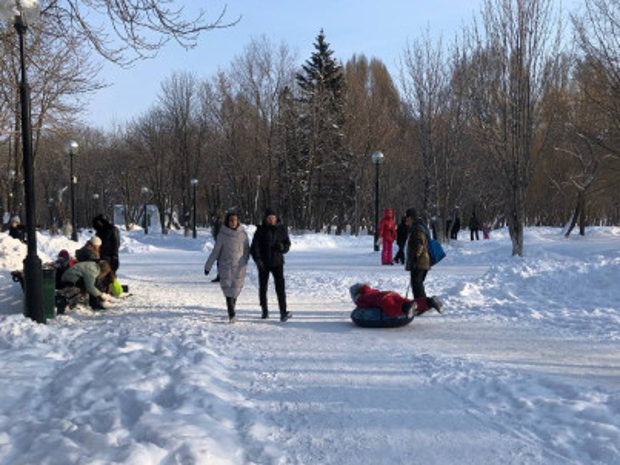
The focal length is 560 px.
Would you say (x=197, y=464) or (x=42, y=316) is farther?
(x=42, y=316)

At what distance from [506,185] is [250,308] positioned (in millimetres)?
12427

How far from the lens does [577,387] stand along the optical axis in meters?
4.87

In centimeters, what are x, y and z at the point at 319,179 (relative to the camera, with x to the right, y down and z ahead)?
(75, -412, 4366)

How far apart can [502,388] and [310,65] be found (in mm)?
40981

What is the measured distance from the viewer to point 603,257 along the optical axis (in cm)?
1191

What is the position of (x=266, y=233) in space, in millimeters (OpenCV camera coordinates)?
(-648, 9, 8668)

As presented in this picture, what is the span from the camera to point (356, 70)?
5196 cm

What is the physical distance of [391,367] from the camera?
5896 millimetres

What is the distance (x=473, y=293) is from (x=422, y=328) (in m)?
2.55

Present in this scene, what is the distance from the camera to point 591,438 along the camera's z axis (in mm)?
3822

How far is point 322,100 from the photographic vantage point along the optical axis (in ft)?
129

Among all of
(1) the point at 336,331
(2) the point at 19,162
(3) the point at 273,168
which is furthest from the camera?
(3) the point at 273,168

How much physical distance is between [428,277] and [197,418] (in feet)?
33.0

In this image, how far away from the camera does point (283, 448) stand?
4015 mm

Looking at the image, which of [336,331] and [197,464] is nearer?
[197,464]

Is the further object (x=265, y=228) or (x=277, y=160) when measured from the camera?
(x=277, y=160)

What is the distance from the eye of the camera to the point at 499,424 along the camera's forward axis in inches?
167

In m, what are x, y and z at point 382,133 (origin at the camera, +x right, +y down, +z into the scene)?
(5.47, -7.48, 42.06)

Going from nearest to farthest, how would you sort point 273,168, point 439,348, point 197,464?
point 197,464 → point 439,348 → point 273,168

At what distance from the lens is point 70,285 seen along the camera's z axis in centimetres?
980

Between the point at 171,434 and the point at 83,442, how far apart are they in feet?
1.91

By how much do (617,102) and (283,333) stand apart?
57.0ft
